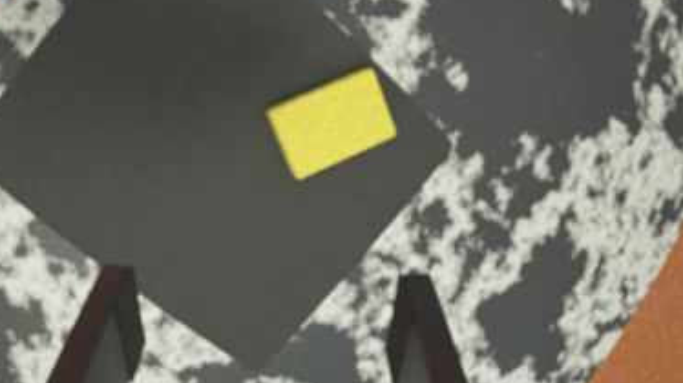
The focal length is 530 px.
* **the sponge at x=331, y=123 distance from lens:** 41.1 cm
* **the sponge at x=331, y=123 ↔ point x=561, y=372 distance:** 43.7 cm
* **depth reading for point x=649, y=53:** 54.1 cm
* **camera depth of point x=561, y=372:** 59.6 cm
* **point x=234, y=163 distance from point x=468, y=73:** 22.6 cm
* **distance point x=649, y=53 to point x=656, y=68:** 2.2 cm
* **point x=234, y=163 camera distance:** 42.1 cm
